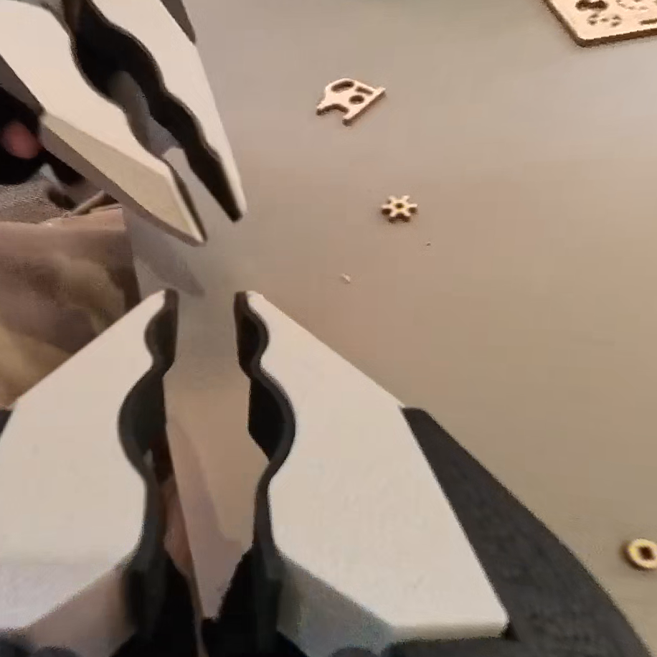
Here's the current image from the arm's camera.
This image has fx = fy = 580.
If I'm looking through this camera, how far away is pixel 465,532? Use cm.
Approximately 7.8 centimetres.

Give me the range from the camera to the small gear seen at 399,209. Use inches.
It's 11.3 inches away.

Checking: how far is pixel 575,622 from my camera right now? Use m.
The camera is 0.069 metres from pixel 575,622.

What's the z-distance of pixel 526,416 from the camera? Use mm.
Its depth is about 226 millimetres.

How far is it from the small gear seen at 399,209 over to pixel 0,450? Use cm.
About 23.5 centimetres.

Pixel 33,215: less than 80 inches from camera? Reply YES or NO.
YES

